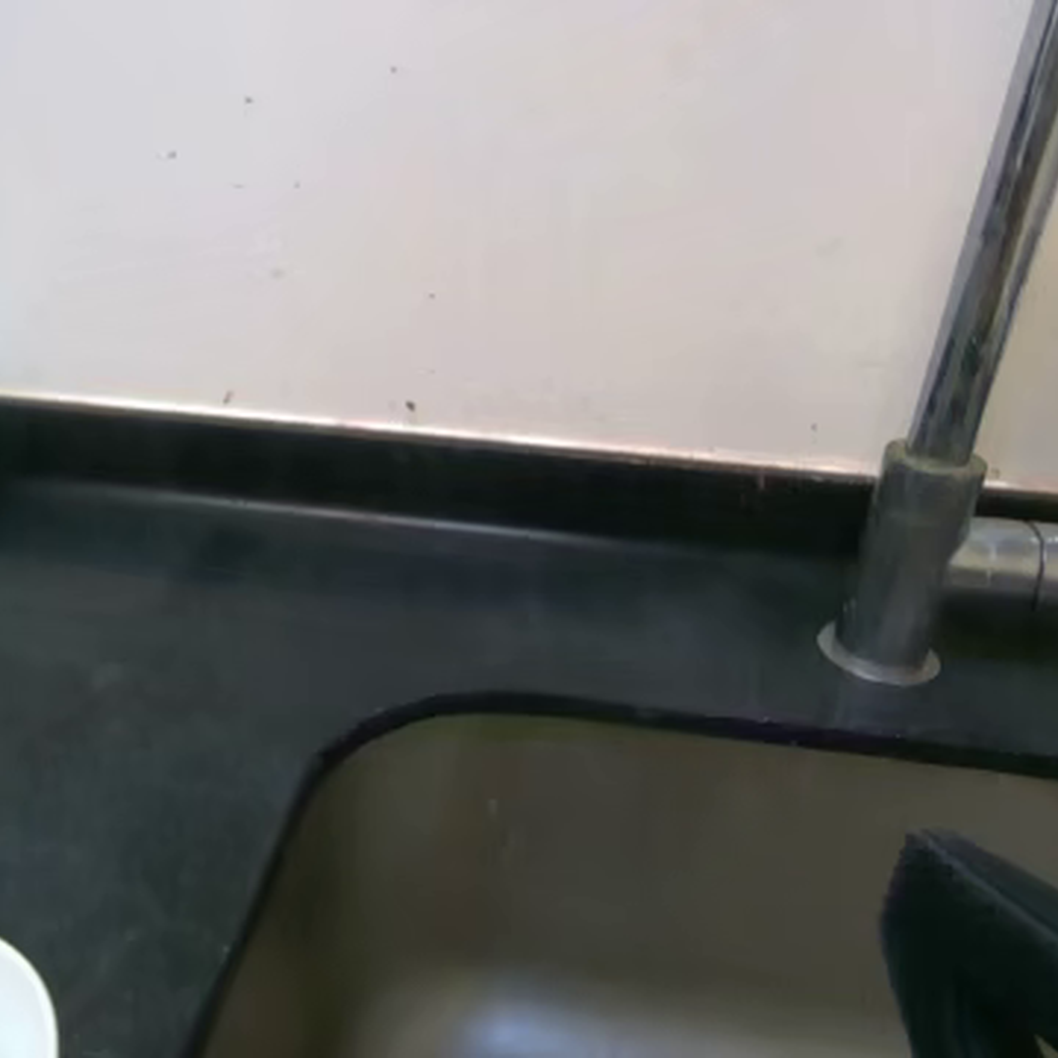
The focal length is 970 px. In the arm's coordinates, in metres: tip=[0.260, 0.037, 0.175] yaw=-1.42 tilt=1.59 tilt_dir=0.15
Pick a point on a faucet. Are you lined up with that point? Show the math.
Faucet: pixel (936, 553)
Where the gripper would land if lowered straight down: below the picture
Offset right in the picture: about 0.195 m
Offset up in the picture: about 0.260 m
Picture right, in the arm's axes = (cos(yaw), sin(yaw)) = (cos(-1.42), sin(-1.42)) = (0.150, -0.989)
Picture up, in the arm's axes = (-sin(yaw), cos(yaw)) = (0.989, 0.150)
Move = offset right * picture right + offset up * picture up = 0.195 * (0.150, -0.989) + 0.260 * (0.989, 0.150) = (0.286, -0.154) m
Target = tip + move = (0.260, 0.037) + (0.286, -0.154) = (0.546, -0.117) m
Distance to move = sqrt(0.286^2 + (-0.154)^2) = 0.325 m
Lined up (within 0.02 m)? 0.325 >= 0.02, so no
